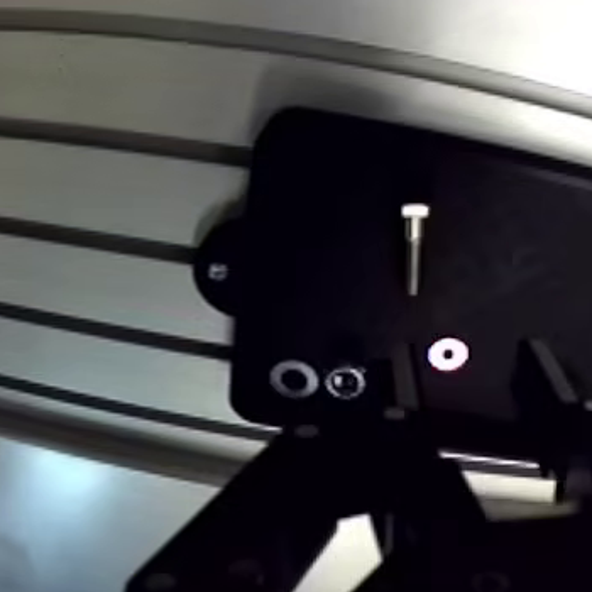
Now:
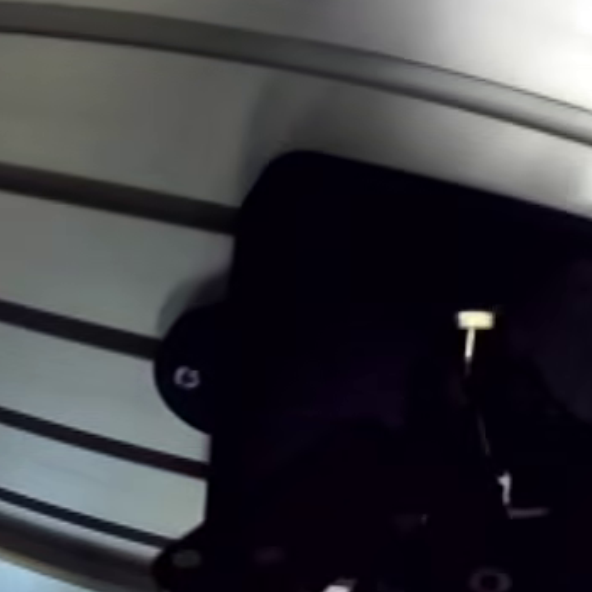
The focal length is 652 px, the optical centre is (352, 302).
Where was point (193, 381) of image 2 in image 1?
[223, 274]
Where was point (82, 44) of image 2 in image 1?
[138, 38]
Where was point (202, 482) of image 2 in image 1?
[227, 364]
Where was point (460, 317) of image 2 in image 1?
[405, 209]
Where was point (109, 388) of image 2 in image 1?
[155, 290]
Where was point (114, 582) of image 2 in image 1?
[153, 461]
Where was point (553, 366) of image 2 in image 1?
[482, 252]
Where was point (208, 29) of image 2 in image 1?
[228, 26]
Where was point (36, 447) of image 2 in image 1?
[93, 347]
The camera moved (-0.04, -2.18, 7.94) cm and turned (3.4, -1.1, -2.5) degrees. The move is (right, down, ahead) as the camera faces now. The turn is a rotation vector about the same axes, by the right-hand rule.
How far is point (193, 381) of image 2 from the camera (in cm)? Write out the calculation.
Same point in image 1: (223, 274)
Lens distortion: small
Without the rotation = (223, 274) rotated by (-3.4, 1.1, 2.5) degrees = (237, 307)
Parallax in y = 307 − 381 = -74 px
Pixels from centre = 307 − 302 = 5 px
Depth = (focal length × move down − pixels from centre × move ahead) ÷ parallax = (652 × (-2.18) − 5 × 7.94) ÷ (-74) = (-1421.36 − 39.7) ÷ (-74) = -1461.06 ÷ (-74) = 19.7 cm
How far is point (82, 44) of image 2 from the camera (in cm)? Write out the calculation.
Same point in image 1: (138, 38)
Lens distortion: too large to triangulate
Estimated depth ≈ 15.7 cm
